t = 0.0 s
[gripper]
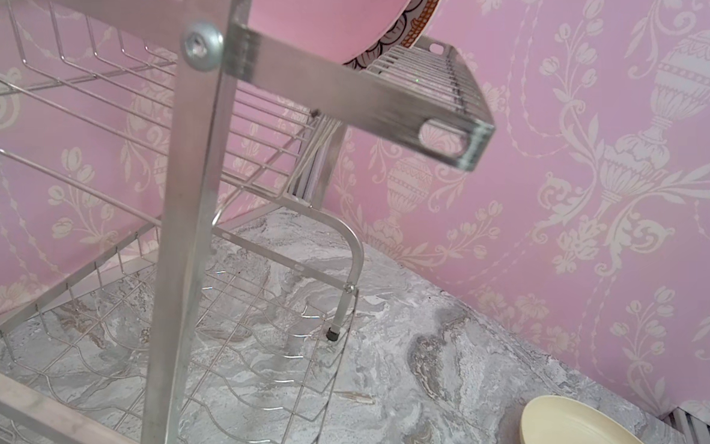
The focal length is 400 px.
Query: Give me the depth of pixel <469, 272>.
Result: 0.762 m
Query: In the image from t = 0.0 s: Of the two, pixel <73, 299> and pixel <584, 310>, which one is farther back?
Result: pixel <584, 310>
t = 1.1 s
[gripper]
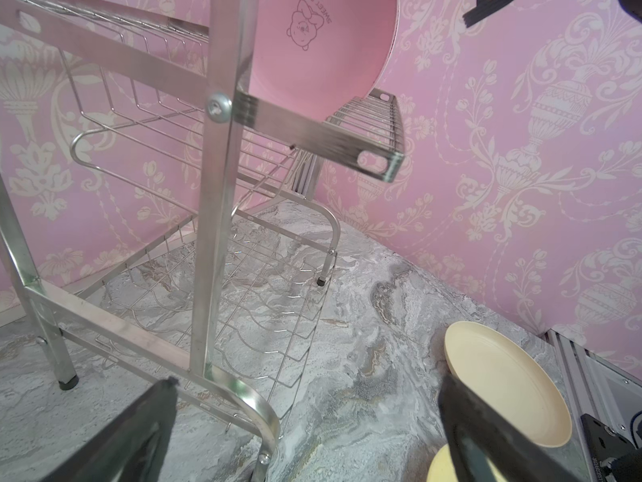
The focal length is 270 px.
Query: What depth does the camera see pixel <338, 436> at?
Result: 0.337 m
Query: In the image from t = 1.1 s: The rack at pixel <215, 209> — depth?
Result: 0.126 m
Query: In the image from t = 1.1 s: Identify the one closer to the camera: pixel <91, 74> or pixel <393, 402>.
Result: pixel <91, 74>
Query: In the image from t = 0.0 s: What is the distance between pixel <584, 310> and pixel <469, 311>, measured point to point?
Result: 0.180 m
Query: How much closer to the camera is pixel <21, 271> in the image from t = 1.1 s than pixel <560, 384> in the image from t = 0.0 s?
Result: 0.418 m
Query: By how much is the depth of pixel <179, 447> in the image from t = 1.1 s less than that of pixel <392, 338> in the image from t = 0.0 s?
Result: 0.280 m
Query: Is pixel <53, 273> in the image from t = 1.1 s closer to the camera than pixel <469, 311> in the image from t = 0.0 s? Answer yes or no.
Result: yes
